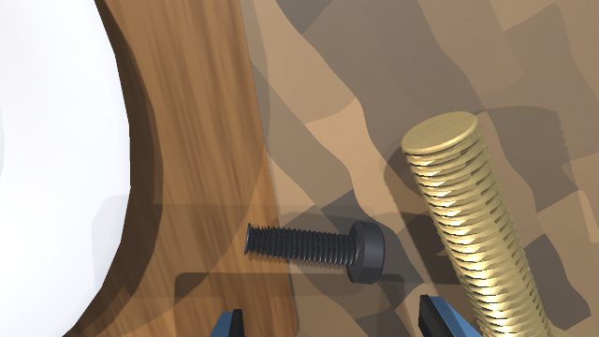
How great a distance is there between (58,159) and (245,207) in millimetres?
52

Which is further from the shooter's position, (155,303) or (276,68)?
(155,303)

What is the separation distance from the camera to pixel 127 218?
0.371 ft

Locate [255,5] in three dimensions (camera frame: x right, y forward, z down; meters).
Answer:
(-0.012, 0.096, -0.044)

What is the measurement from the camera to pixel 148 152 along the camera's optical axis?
0.106 meters

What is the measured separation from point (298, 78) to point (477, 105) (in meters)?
0.056

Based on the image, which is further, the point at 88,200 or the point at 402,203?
the point at 402,203

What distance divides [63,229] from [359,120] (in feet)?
0.291

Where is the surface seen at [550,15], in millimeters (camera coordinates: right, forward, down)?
(72, 102, -44)

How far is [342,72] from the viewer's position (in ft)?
0.339

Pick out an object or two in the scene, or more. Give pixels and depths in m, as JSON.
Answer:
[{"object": "bolt", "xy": [326, 248], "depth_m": 0.107}]

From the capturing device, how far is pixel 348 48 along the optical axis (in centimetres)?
10.1

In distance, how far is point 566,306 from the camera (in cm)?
14.0

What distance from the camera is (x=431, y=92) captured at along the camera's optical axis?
0.107m

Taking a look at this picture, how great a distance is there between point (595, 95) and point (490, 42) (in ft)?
0.131

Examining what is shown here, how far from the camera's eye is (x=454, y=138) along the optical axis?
3.26 inches

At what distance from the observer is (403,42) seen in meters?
0.102
